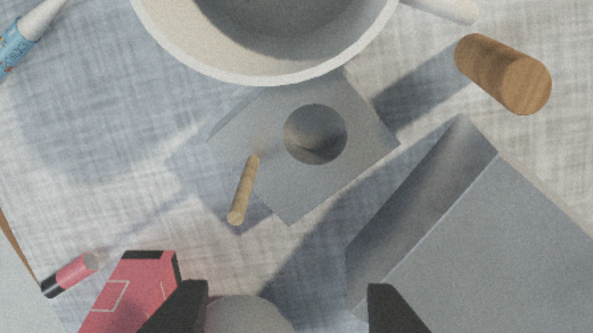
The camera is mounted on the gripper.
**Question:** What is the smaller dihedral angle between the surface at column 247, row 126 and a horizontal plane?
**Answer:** Approximately 0°

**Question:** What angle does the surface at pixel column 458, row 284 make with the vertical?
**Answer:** Approximately 90°

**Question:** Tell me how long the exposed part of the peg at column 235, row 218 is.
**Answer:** Approximately 0.054 m

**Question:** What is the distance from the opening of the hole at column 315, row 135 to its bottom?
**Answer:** Approximately 0.020 m

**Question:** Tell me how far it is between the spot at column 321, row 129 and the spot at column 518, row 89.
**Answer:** Approximately 0.101 m

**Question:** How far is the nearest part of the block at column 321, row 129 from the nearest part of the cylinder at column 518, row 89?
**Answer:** Approximately 0.045 m

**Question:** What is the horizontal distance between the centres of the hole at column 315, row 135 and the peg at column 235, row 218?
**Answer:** Approximately 0.032 m

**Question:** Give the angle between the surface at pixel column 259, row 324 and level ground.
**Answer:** Approximately 75°

